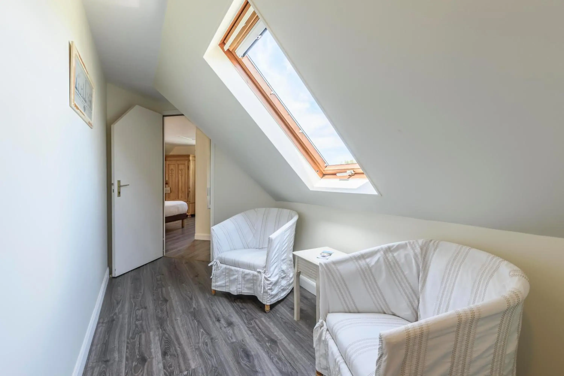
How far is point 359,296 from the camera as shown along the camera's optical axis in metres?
1.48

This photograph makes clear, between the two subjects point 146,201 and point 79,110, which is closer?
point 79,110

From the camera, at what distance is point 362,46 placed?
1.05 meters

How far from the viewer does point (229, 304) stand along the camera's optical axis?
2.46 metres

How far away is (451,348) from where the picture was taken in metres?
0.90

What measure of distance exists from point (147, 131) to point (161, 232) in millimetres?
1403

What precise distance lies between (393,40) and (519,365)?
1567 mm

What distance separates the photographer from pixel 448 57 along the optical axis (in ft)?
2.79

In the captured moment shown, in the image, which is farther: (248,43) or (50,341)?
(248,43)

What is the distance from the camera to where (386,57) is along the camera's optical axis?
3.30 ft

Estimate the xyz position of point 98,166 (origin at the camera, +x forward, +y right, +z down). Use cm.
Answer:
(257, -175, -21)

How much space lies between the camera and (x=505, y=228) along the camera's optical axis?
1.28 m

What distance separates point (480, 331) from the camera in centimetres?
91

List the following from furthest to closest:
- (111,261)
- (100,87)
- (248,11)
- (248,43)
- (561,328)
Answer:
(111,261) > (100,87) > (248,43) > (248,11) > (561,328)

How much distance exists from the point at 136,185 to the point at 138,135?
619 mm

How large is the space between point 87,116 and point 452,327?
2.43 m

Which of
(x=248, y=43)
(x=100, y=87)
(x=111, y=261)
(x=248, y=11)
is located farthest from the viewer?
(x=111, y=261)

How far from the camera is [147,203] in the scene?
351 cm

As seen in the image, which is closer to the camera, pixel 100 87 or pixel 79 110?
pixel 79 110

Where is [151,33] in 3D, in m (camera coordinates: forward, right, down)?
(2.12, -1.03, -1.22)

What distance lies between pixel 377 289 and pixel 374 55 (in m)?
1.18

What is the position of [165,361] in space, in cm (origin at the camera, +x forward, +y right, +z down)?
(170, -74, 110)

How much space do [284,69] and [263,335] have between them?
76.5 inches
